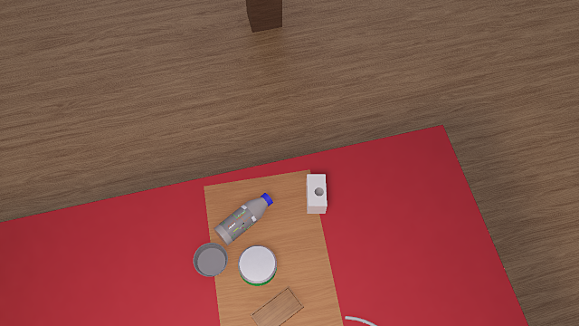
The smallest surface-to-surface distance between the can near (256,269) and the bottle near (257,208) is 1.3 inches.
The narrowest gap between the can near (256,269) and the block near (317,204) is 4.9 inches.
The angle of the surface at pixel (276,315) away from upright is 90 deg.
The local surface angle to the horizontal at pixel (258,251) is 2 deg.
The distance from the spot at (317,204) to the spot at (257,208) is 5.4 inches.
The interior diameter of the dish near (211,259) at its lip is 2.8 inches.
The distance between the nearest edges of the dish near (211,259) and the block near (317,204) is 8.1 inches.
